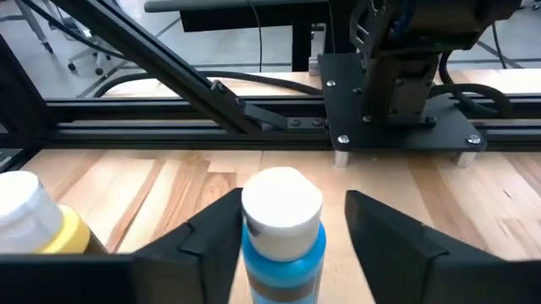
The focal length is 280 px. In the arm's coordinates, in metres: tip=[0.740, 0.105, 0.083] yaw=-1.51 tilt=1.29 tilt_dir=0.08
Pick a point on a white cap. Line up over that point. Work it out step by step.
White cap: at (283, 228)
Where the gripper would land: (298, 200)
Error right in the image ≈ -0.006 m
Error up in the image ≈ -0.024 m
Image right, in the arm's axes = (cos(yaw), sin(yaw)) = (cos(-1.51), sin(-1.51)) = (0.061, -0.998)
Image up, in the arm's axes = (-sin(yaw), cos(yaw)) = (0.998, 0.061)
Move = error right * image right + error up * image up = -0.006 * (0.061, -0.998) + (-0.024) * (0.998, 0.061) = (-0.024, 0.005) m
Goal = tip + move = (0.740, 0.105) + (-0.024, 0.005) = (0.716, 0.110) m
Length of the move = sqrt((-0.024)^2 + 0.005^2) = 0.025 m
Lined up before the move (within 0.02 m)? 0.025 >= 0.02, so no
